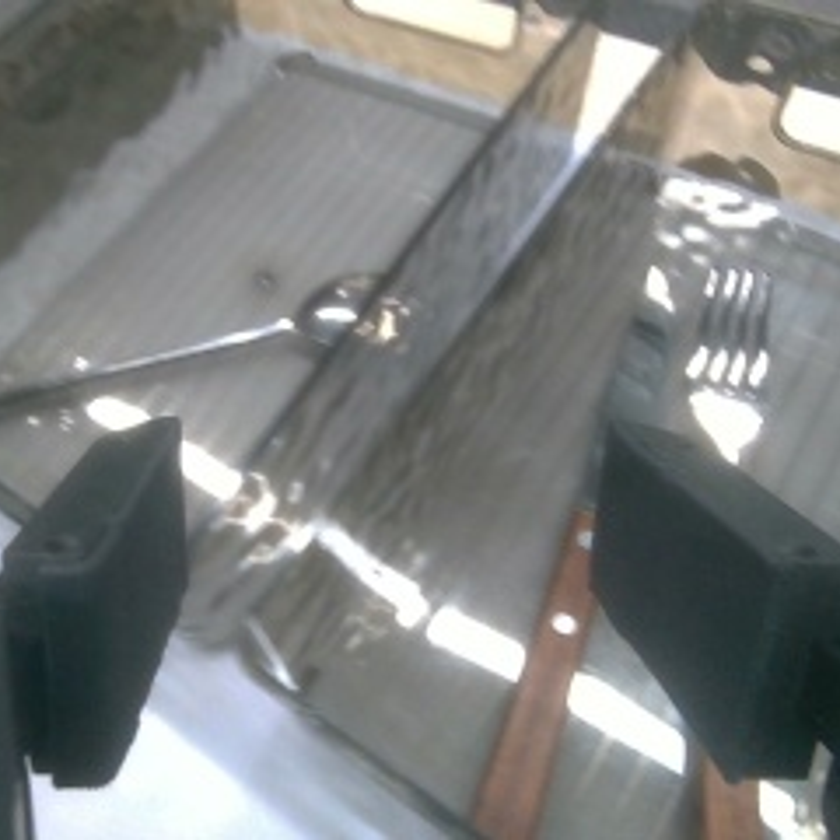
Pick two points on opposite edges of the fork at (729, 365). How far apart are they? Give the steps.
True size ≈ 2.6 cm
Edge pixels: (691, 361), (768, 369)
Size in the image = √((768 − 691)² + (369 − 361)²) = 77 px
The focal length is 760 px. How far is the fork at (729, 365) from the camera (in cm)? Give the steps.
Depth = focal length × true size ÷ size in the image = 760 × 2.6 ÷ 77 = 25.7 cm
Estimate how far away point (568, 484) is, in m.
0.249
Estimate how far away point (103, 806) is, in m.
0.218
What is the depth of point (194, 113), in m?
0.354
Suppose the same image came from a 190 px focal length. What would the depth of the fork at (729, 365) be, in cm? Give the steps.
Depth = focal length × true size ÷ size in the image = 190 × 2.6 ÷ 77 = 6.4 cm
